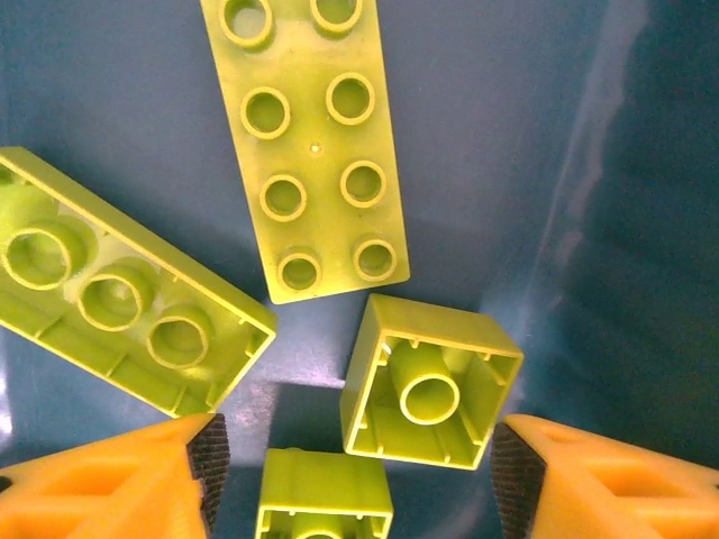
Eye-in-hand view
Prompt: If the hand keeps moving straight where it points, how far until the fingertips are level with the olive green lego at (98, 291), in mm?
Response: 13

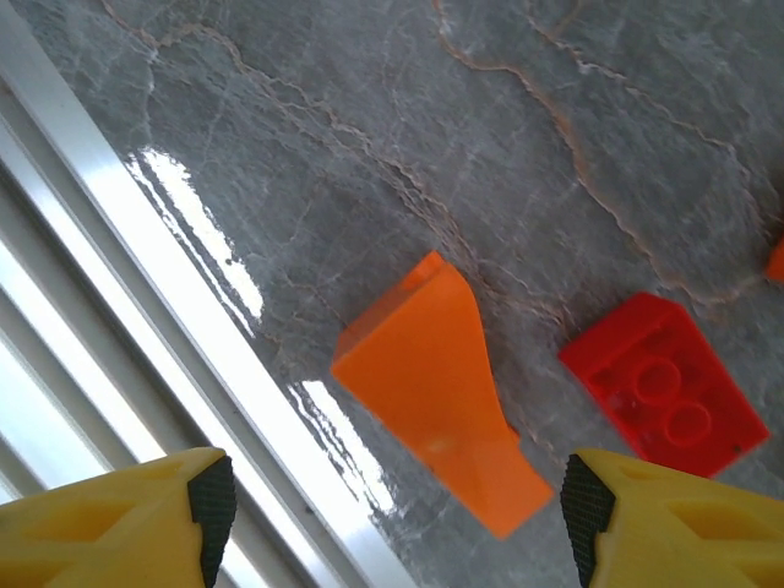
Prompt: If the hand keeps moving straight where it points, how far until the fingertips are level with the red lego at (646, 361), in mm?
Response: 36

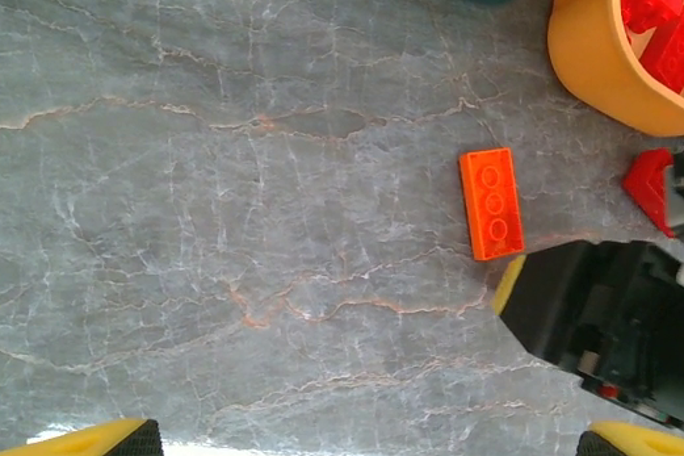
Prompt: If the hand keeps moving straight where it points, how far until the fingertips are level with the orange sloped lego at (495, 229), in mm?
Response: 222

